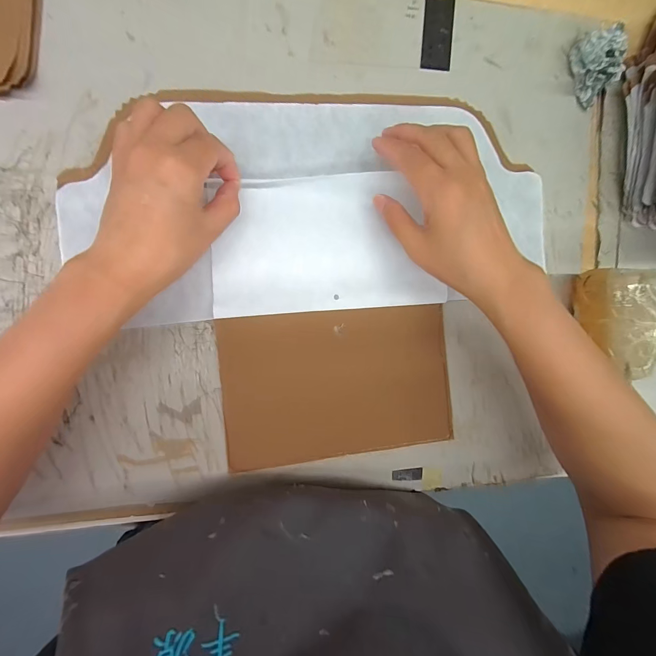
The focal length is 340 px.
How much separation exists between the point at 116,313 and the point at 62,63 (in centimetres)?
21.6

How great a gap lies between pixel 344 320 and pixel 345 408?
0.274 ft

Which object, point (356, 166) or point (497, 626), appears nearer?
point (497, 626)

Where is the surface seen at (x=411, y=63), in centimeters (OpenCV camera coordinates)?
(7.7, -24.3, 30.8)

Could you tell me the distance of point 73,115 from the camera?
261mm

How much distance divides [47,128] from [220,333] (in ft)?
0.670

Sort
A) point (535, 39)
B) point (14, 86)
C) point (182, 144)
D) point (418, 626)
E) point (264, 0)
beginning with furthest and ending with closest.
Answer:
1. point (535, 39)
2. point (264, 0)
3. point (14, 86)
4. point (182, 144)
5. point (418, 626)

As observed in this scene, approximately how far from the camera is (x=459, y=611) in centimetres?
19.3

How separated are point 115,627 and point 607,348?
384 mm

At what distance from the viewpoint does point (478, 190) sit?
23.2cm

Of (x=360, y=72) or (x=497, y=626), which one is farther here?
(x=360, y=72)

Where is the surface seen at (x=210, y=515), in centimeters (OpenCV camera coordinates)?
(-7.6, 12.0, 21.6)

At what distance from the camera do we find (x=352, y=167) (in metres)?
0.298

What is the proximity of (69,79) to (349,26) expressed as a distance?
23.6 centimetres

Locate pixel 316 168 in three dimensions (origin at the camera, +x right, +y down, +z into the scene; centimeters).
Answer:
(-1.0, -13.9, 29.3)

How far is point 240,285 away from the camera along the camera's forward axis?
281mm

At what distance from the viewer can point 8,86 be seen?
246 mm

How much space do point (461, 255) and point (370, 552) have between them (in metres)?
0.207

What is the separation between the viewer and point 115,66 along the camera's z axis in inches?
10.33

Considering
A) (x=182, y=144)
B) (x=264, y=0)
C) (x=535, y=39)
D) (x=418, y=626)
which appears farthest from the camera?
(x=535, y=39)

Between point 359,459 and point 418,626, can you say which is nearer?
point 418,626

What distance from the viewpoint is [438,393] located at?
1.040 feet

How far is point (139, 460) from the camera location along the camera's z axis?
0.274m
